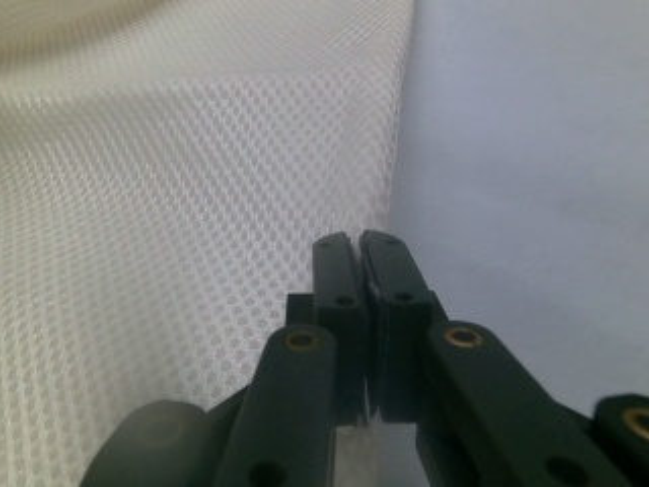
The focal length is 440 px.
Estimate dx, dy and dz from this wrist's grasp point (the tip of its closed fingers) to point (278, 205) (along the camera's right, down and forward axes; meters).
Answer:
(-0.019, -0.017, 0.007)

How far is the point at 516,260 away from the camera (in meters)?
0.138

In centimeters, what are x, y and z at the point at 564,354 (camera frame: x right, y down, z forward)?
(6.6, 3.0, 12.1)

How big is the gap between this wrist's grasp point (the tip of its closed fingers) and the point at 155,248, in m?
0.052

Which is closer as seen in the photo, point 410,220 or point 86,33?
point 410,220

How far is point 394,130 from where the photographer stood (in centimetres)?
13.8

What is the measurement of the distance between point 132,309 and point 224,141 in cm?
6.2

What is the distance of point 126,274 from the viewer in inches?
4.42

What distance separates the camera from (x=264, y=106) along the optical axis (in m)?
0.147

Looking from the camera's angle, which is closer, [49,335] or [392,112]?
[49,335]

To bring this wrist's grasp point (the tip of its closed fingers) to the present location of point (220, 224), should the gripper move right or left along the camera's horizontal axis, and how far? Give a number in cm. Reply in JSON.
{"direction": "left", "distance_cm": 3.5}

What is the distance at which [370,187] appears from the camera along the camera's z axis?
113mm

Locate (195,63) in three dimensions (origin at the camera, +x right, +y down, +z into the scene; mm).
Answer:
(-49, -69, 168)

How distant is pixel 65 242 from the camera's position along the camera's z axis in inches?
4.94

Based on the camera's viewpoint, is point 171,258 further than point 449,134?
No

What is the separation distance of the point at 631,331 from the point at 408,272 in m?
0.082

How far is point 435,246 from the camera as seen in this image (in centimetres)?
14.3

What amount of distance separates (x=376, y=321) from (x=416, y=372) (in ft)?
0.035

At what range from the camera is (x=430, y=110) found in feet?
0.576

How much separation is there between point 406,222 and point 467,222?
0.020 m

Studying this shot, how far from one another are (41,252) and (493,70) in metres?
0.180

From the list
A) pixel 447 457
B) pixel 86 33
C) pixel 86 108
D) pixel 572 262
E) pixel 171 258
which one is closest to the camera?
pixel 447 457

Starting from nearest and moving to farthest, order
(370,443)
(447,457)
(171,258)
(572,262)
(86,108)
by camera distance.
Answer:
1. (447,457)
2. (370,443)
3. (171,258)
4. (572,262)
5. (86,108)

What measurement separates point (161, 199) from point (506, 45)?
15.9 centimetres

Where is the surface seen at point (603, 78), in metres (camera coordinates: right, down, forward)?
(0.110, -0.066, 0.176)

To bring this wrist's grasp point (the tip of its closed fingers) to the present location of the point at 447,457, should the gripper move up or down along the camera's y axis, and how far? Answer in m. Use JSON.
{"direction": "down", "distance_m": 0.025}

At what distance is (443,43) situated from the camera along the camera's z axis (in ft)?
0.646
